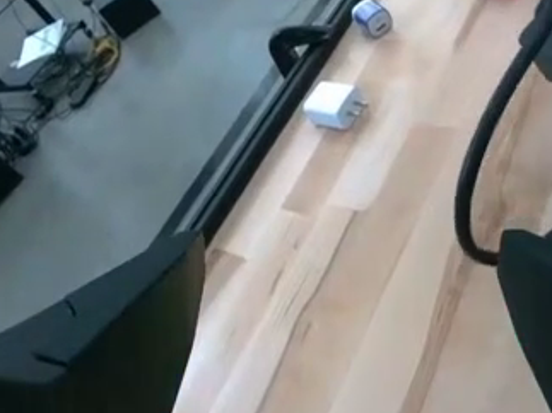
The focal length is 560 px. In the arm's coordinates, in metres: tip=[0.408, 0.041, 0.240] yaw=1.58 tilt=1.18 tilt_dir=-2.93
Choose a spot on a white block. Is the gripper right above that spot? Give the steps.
White block: pixel (335, 104)
Where the gripper would land: below the picture
Gap right in the picture ≈ -0.089 m
Gap up in the picture ≈ 0.337 m
Picture right, in the arm's axes = (cos(yaw), sin(yaw)) = (cos(1.58), sin(1.58)) = (-0.009, 1.000)
Picture up, in the arm's axes = (-sin(yaw), cos(yaw)) = (-1.000, -0.009)
Move = gap right × picture right + gap up × picture up = -0.089 × (-0.009, 1.000) + 0.337 × (-1.000, -0.009) = (-0.336, -0.092) m
Goal = tip + move = (0.408, 0.041) + (-0.336, -0.092) = (0.072, -0.051) m
Length of the move = √((-0.336)² + (-0.092)²) = 0.348 m
Lined up (within 0.02 m)? 0.348 ≥ 0.02, so no
